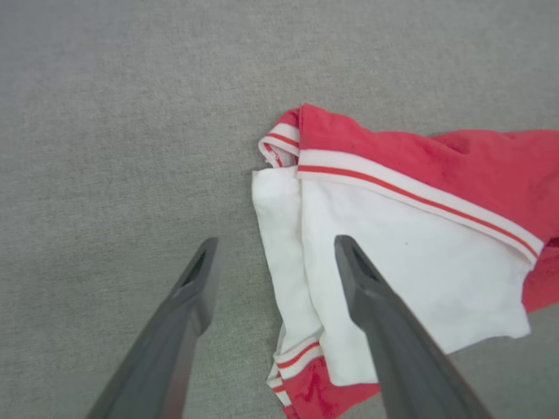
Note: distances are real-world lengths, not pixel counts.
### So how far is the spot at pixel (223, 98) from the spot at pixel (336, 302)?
About 16.2 cm

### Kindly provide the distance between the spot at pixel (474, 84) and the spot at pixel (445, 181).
About 10.7 cm

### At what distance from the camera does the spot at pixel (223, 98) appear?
About 20.7 cm

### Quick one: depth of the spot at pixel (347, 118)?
About 19.3 cm

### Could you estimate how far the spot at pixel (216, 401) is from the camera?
About 17.4 cm

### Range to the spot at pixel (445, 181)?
About 20.4 cm

